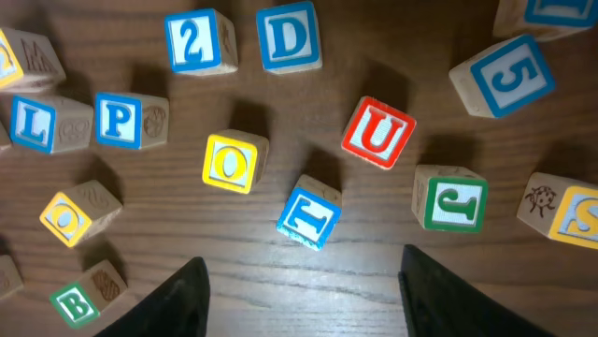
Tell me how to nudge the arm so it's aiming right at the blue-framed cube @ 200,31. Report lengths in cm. Just 5.1cm left and 7.0cm up.
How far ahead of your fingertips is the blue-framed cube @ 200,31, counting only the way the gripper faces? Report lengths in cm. I'd say 10.3cm.
